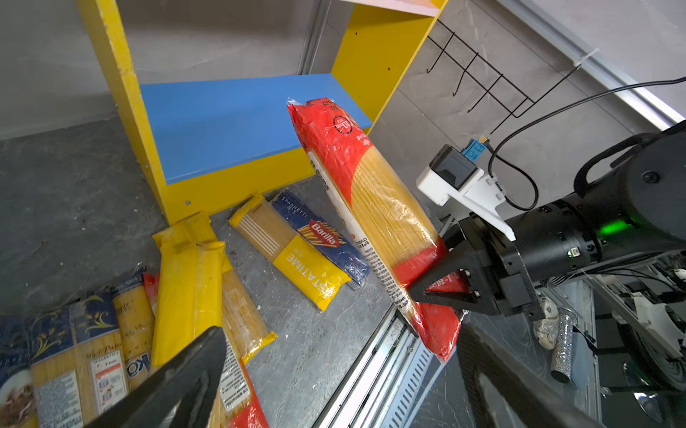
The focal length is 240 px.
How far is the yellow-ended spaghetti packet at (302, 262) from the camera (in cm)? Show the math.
True size ~ 26.2 cm
Opposite edges: (242, 206), (336, 294)
Size in the image = sqrt((336 - 242)**2 + (294 - 206)**2) = 129 px
Distance from the camera = focal length * true size / size in the image = 240 * 26.2 / 129 = 48.7 cm
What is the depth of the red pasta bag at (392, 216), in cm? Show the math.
True size ~ 7.5 cm
Opposite edges: (354, 241), (416, 201)
Size in the image = sqrt((416 - 354)**2 + (241 - 201)**2) = 74 px
Distance from the camera = focal length * true size / size in the image = 240 * 7.5 / 74 = 24.3 cm
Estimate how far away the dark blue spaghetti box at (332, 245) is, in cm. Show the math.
True size ~ 26.6 cm
Opposite edges: (280, 192), (364, 278)
Size in the image = sqrt((364 - 280)**2 + (278 - 192)**2) = 120 px
Distance from the camera = focal length * true size / size in the image = 240 * 26.6 / 120 = 53.2 cm
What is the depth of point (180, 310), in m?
0.341
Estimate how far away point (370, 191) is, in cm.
24.0
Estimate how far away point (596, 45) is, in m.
0.459
